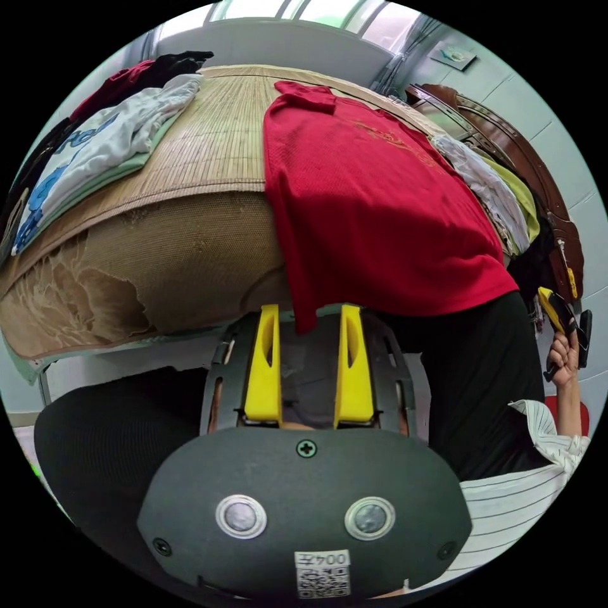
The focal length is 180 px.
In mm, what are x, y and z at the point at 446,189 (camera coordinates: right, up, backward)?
(274, 234, -236)

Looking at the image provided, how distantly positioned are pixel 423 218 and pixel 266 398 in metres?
0.23

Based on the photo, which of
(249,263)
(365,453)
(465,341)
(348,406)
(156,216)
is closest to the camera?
(365,453)

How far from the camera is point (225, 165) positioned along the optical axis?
0.11m

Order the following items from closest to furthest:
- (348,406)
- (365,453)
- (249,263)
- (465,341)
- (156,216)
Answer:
(365,453), (348,406), (156,216), (249,263), (465,341)

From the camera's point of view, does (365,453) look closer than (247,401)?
Yes

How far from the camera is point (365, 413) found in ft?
0.20

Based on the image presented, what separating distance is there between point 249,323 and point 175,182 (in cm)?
12.9

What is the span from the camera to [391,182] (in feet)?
0.56

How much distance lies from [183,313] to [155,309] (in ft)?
0.11

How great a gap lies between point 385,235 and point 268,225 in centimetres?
11.6

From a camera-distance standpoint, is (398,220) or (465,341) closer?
(398,220)

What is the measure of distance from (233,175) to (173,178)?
0.05m

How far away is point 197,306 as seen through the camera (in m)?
0.18

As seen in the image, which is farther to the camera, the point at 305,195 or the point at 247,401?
the point at 305,195

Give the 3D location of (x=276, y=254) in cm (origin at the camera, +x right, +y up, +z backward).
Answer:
(-2.8, 5.1, -16.0)

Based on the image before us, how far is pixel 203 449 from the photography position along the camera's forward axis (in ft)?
0.14

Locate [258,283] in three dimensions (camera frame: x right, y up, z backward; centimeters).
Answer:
(-5.1, 2.8, -18.5)

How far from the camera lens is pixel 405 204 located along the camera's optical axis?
0.521 feet

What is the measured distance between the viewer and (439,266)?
0.672ft

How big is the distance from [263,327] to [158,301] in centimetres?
13.8

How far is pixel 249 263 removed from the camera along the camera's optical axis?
15.9cm

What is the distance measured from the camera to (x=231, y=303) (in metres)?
0.20
